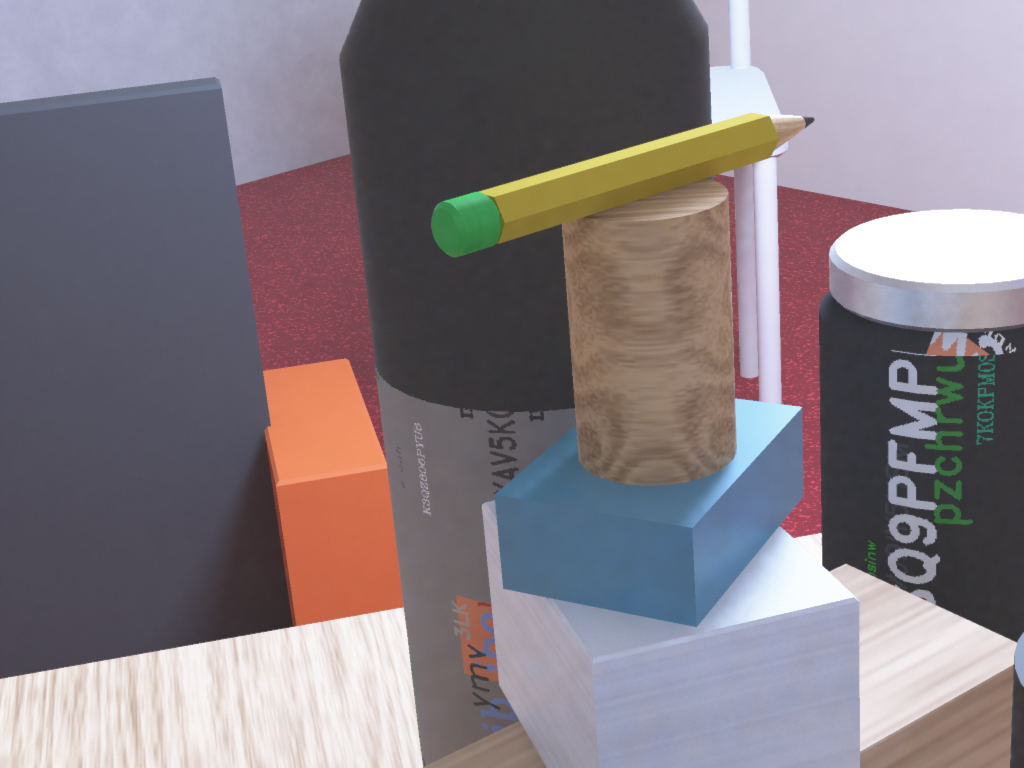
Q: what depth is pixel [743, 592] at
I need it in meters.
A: 0.329
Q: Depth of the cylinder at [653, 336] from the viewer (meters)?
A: 0.316
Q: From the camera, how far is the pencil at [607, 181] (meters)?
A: 0.310
